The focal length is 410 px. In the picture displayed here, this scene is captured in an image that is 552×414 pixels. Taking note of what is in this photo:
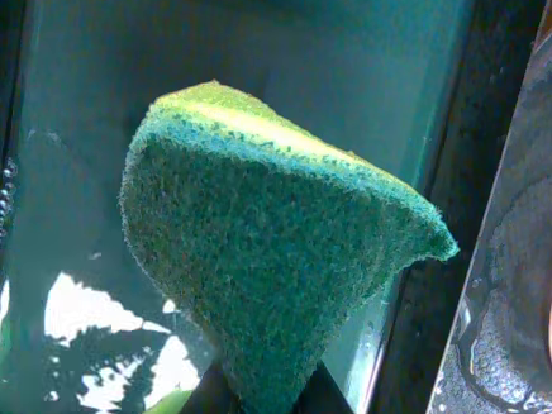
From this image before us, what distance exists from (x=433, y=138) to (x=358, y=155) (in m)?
0.038

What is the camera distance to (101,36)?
0.154 meters

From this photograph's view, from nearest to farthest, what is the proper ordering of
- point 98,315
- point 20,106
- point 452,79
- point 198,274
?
point 198,274, point 20,106, point 98,315, point 452,79

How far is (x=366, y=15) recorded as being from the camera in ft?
0.588

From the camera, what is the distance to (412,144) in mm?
196

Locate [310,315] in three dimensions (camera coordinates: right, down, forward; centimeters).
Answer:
(0.6, 1.9, 7.2)

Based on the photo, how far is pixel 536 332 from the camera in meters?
0.238

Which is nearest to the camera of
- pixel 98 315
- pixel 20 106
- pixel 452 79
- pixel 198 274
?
pixel 198 274

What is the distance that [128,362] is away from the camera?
17.9 centimetres

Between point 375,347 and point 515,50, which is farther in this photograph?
point 375,347

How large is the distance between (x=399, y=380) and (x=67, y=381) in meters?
0.151

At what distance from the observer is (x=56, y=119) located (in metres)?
0.155

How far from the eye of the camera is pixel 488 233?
216 mm

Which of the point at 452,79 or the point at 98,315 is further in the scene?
the point at 452,79

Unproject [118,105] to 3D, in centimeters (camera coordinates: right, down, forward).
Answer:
(-6.2, -4.0, 16.0)

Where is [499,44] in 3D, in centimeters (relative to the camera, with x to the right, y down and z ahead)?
(9.4, -6.8, 17.4)

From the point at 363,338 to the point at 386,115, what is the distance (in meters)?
0.109

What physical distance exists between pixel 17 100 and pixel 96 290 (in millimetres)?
80

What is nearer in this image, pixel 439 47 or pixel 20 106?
pixel 20 106

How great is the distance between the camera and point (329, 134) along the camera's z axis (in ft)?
0.606

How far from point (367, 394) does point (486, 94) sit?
0.153 meters

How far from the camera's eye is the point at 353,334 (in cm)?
20.4

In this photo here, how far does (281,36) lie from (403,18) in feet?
0.186
